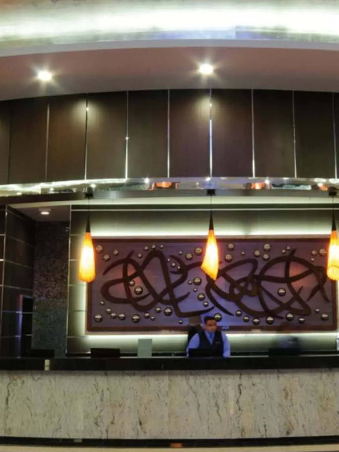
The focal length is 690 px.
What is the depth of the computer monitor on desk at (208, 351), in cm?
763.3
